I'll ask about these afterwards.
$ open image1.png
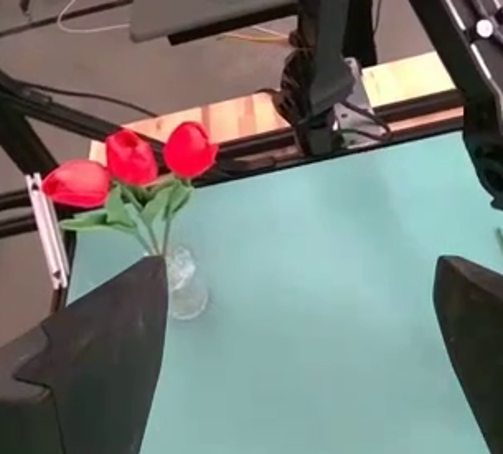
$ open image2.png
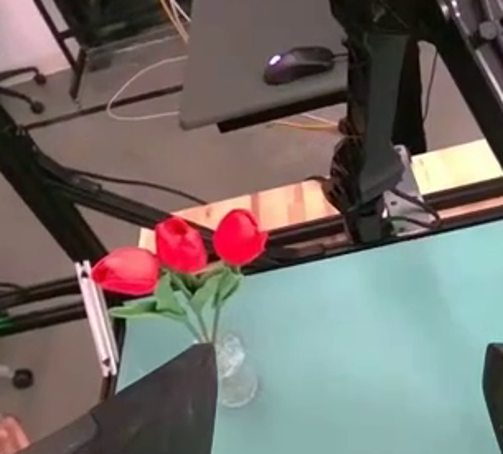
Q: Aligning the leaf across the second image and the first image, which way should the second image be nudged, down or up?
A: Up.
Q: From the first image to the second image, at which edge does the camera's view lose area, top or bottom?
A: Bottom.
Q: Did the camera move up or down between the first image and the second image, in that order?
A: Up.
